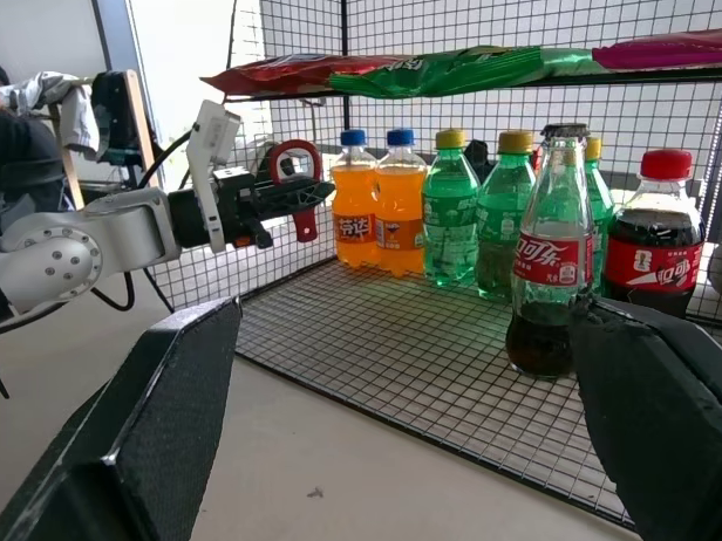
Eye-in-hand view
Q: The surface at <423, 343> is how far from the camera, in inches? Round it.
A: around 15 in
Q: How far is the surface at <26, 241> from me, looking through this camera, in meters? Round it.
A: around 0.31 m
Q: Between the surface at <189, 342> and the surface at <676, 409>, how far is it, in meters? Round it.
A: around 0.07 m
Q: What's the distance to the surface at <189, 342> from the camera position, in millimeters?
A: around 76 mm
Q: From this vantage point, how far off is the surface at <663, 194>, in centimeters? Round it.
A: around 32 cm
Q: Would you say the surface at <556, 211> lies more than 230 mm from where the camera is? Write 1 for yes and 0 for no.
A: 1
